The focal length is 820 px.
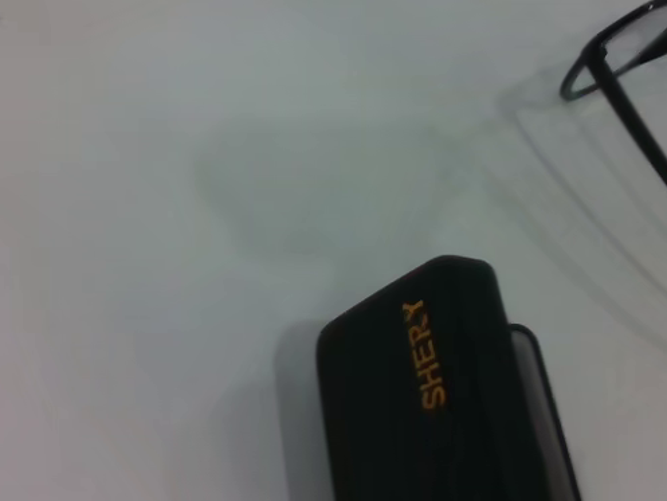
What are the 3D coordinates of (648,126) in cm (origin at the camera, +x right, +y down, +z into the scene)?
(13.7, -5.4, 35.8)

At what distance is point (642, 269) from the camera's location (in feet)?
1.06

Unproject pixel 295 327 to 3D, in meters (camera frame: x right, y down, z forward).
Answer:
(-0.013, 0.027, 0.283)

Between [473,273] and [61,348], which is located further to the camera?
[61,348]

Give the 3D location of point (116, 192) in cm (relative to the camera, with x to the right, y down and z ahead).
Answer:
(-7.8, -2.1, 29.2)

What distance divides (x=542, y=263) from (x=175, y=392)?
146 millimetres

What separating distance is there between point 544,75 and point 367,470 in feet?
0.69

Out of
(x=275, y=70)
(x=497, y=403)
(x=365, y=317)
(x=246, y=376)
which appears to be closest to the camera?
(x=497, y=403)

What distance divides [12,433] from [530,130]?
0.749 feet

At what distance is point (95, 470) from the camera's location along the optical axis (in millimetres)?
250

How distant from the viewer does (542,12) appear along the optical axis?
377mm

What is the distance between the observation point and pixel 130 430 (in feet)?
0.84

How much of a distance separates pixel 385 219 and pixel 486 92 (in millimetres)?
82

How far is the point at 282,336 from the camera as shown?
281 mm

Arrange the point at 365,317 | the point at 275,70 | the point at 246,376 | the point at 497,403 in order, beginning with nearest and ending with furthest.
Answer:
the point at 497,403
the point at 365,317
the point at 246,376
the point at 275,70

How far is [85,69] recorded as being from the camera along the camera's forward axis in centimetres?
31.2

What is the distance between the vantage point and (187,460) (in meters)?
0.26

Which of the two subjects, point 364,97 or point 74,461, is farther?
point 364,97

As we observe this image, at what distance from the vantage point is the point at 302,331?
28.3 cm

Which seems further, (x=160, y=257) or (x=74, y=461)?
(x=160, y=257)

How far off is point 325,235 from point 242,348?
5.4cm

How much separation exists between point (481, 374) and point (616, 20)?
0.25 metres

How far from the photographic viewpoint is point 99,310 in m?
0.27
